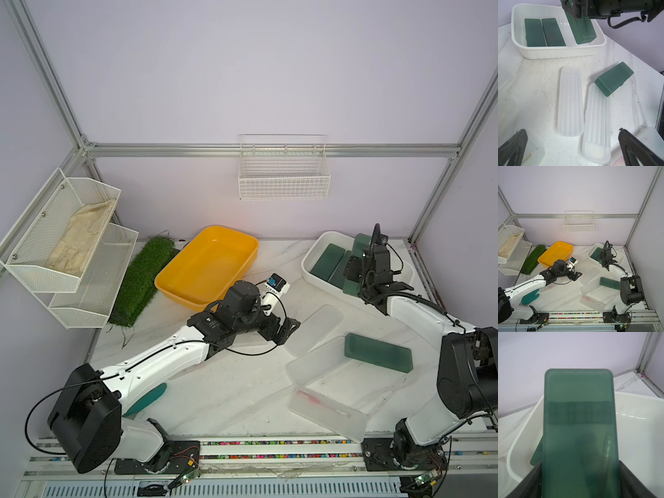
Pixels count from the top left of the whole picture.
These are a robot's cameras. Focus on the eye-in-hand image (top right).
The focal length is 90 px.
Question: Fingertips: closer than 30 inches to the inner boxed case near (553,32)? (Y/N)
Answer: Y

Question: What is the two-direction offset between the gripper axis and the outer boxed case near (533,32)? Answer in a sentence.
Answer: Move 6.6 inches to the left and 3.2 inches up to align with the outer boxed case near (533,32).

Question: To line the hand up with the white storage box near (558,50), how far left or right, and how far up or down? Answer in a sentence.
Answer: Correction is 2.2 inches to the left and 1.2 inches up.

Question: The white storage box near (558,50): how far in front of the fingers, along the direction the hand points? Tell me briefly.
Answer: Looks like 11.3 inches.

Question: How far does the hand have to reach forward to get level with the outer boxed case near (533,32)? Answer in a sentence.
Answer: It's 14.3 inches.

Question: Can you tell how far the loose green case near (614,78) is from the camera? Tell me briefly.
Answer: Somewhere near 13.5 inches.

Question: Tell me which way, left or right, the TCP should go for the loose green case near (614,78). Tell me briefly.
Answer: From what I can see, right.

